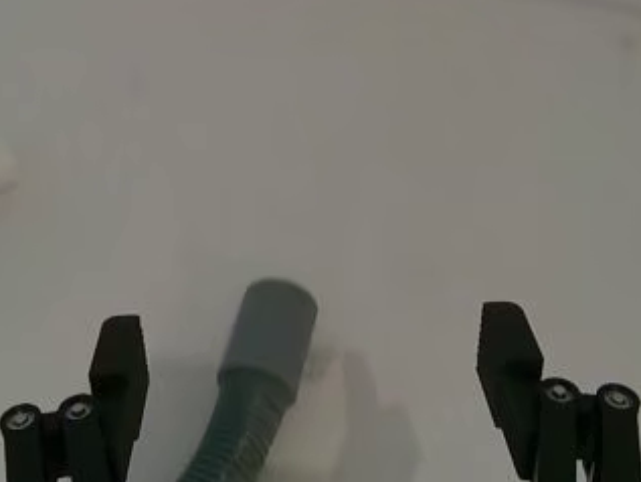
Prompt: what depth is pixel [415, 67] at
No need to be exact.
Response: About 41 centimetres

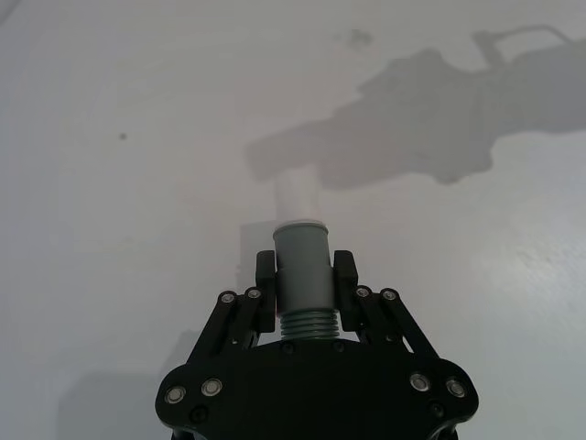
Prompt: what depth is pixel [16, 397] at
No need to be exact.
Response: About 20 centimetres

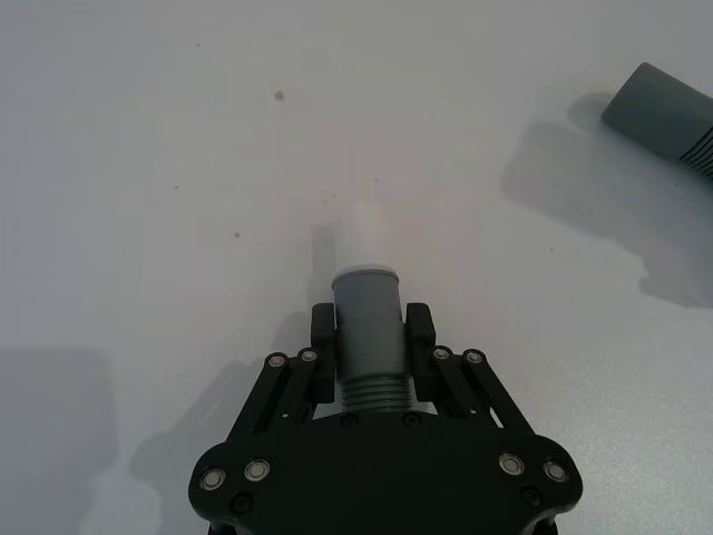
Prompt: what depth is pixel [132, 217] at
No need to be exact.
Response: About 19 centimetres

